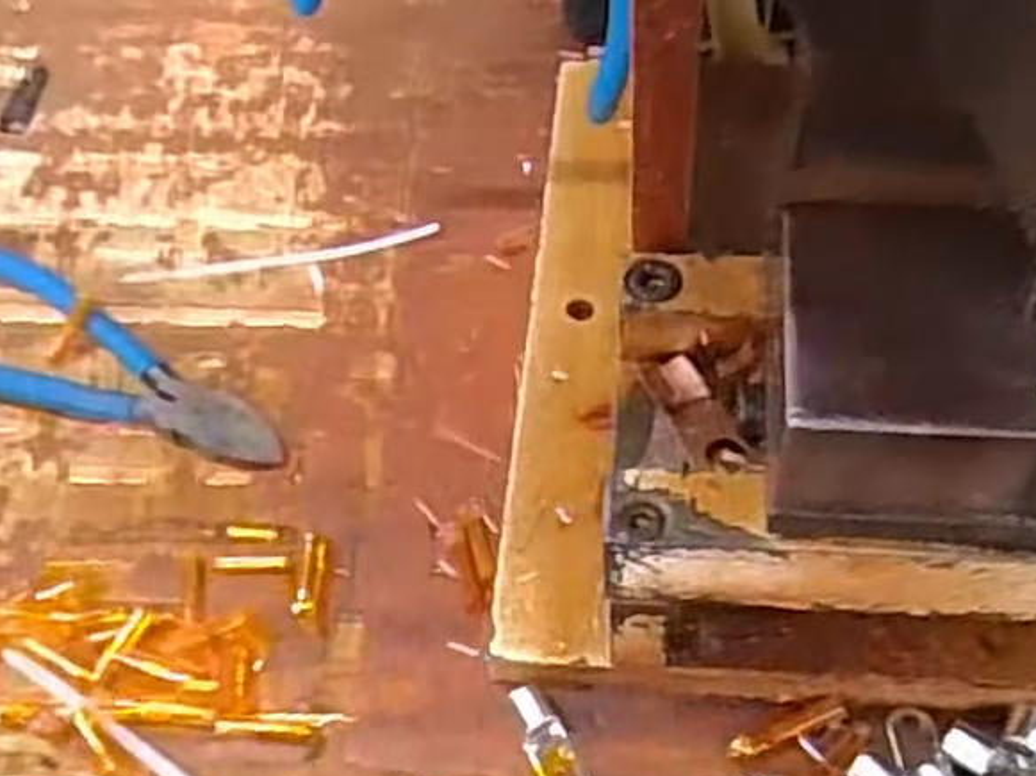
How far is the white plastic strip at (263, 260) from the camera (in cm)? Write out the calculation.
Edges: (119, 280), (442, 227)
Real span ≈ 11.5 cm
Span in the image = √((442 − 119)² + (280 − 227)²) = 327 px
Focal length ≈ 1180 px
Distance from the camera = focal length × real span ÷ span in the image = 1180 × 11.5 ÷ 327 = 41.5 cm
